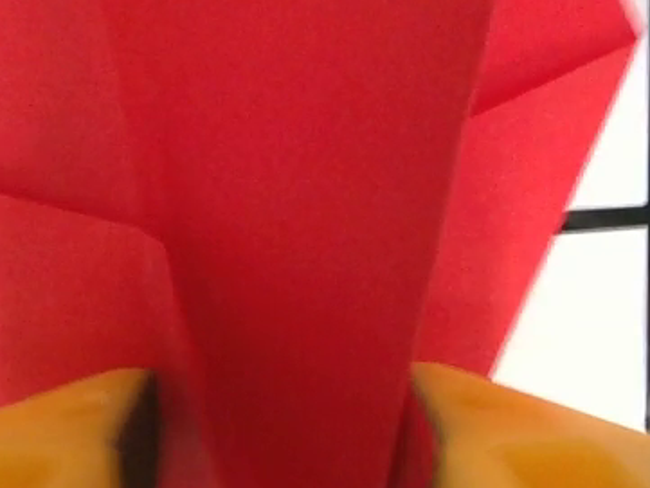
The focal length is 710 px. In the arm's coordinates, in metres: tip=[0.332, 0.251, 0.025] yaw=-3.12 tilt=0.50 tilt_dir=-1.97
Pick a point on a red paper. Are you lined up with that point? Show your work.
Red paper: pixel (141, 89)
Where the gripper would land: (274, 403)
Offset right in the image ≈ -0.016 m
Offset up in the image ≈ 0.041 m
Image right, in the arm's axes = (cos(yaw), sin(yaw)) = (cos(-3.12), sin(-3.12)) = (-1.000, -0.022)
Image up, in the arm's axes = (-sin(yaw), cos(yaw)) = (0.022, -1.000)
Move = offset right × image right + offset up × image up = -0.016 × (-1.000, -0.022) + 0.041 × (0.022, -1.000) = (0.017, -0.041) m
New position = tip + move = (0.332, 0.251) + (0.017, -0.041) = (0.349, 0.210) m
Distance to move = √(0.017² + (-0.041)²) = 0.044 m
Lined up (within 0.02 m)? 0.044 ≥ 0.02, so no
